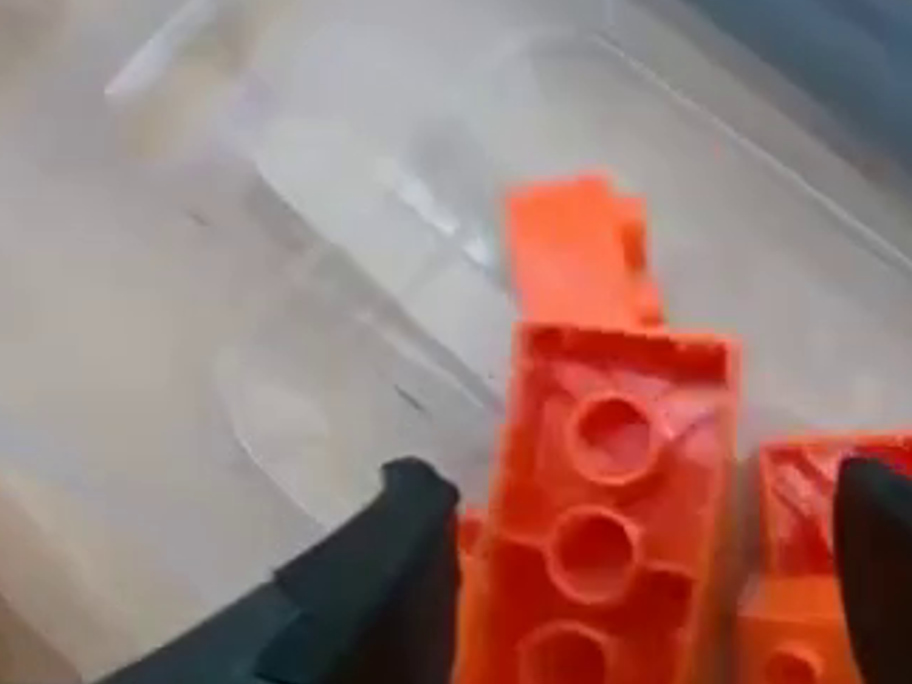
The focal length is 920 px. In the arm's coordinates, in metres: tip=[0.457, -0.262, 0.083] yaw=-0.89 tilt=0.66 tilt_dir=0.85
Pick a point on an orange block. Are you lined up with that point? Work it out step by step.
Orange block: at (580, 275)
Where the gripper would land if it went straight down: (640, 528)
Offset right in the picture ≈ -0.010 m
Offset up in the picture ≈ 0.045 m
Picture right, in the arm's axes = (cos(yaw), sin(yaw)) = (cos(-0.89), sin(-0.89)) = (0.629, -0.777)
Picture up, in the arm's axes = (-sin(yaw), cos(yaw)) = (0.777, 0.629)
Move = offset right * picture right + offset up * picture up = -0.010 * (0.629, -0.777) + 0.045 * (0.777, 0.629) = (0.029, 0.036) m
Goal = tip + move = (0.457, -0.262) + (0.029, 0.036) = (0.486, -0.226) m
Distance to move = sqrt(0.029^2 + 0.036^2) = 0.046 m
Lined up (within 0.02 m)? 0.046 >= 0.02, so no
